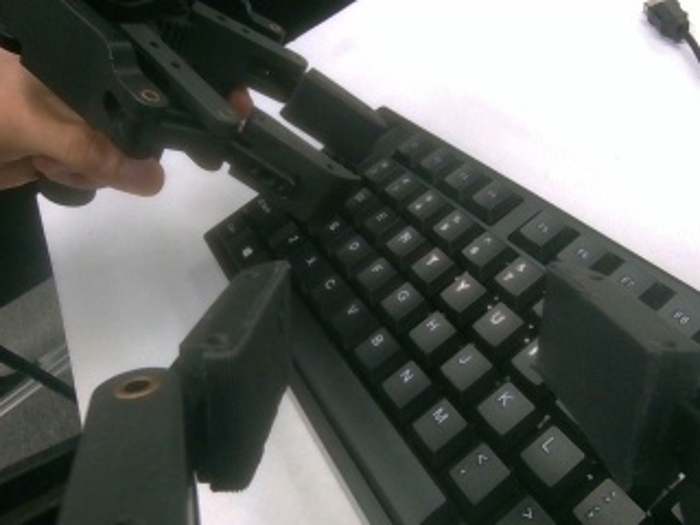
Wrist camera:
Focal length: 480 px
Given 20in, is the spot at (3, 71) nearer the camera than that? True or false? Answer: True.
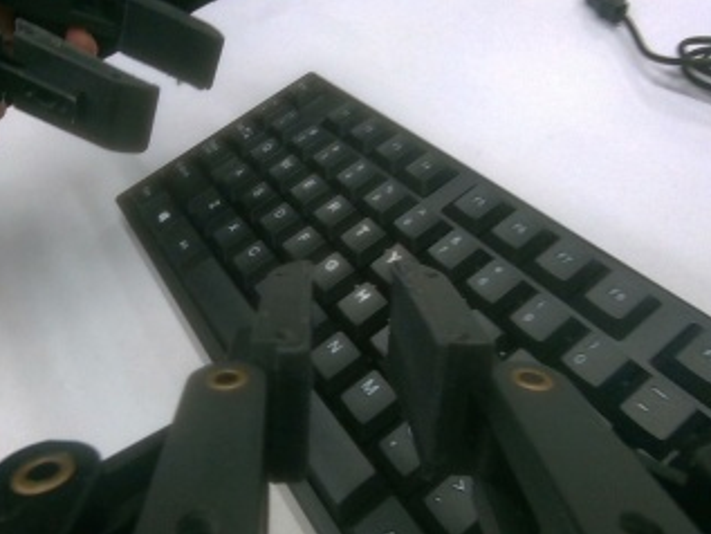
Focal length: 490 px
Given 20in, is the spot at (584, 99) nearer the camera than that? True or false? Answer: True.
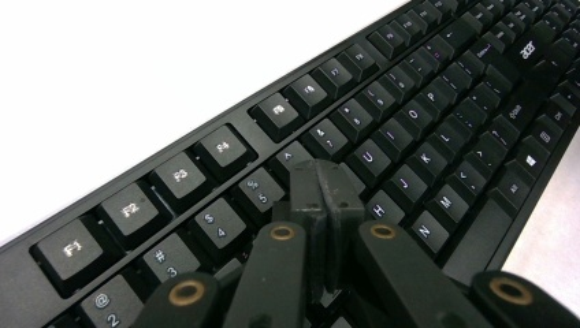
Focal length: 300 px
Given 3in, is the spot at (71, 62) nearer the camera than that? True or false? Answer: False.
